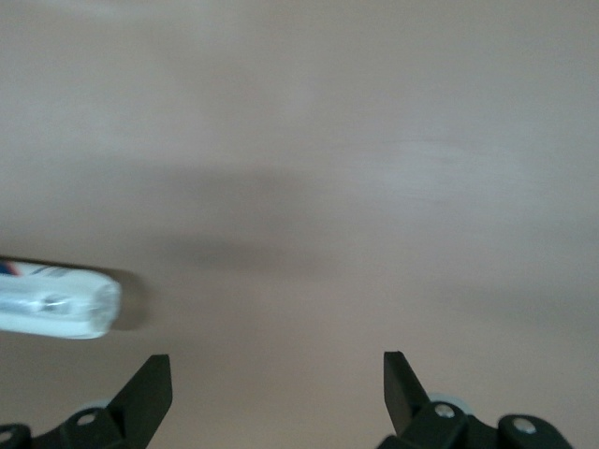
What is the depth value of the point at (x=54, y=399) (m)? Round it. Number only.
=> 0.46
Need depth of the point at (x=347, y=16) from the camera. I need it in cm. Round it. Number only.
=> 38
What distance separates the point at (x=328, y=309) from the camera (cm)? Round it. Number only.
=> 43
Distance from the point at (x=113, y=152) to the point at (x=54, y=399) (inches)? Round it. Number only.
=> 13
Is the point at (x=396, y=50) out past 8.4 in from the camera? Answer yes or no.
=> Yes
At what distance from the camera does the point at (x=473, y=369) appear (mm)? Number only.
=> 428
